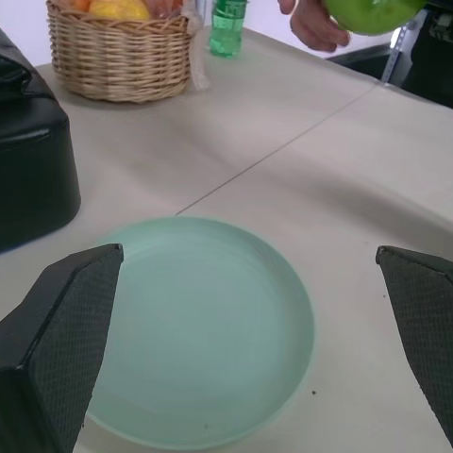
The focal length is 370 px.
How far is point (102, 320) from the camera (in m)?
0.09
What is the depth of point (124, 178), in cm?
40.2
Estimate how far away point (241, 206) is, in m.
0.39
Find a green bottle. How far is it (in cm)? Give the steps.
Position in the image: (225, 23)
Endpoints: (211, 25), (241, 29)
Span in the image = sqrt((241 - 211)^2 + (29 - 25)^2) = 30 px
Actual span: about 5.5 cm
Distance from the camera = focal length * actual span / span in the image = 370 * 5.5 / 30 = 67.8 cm
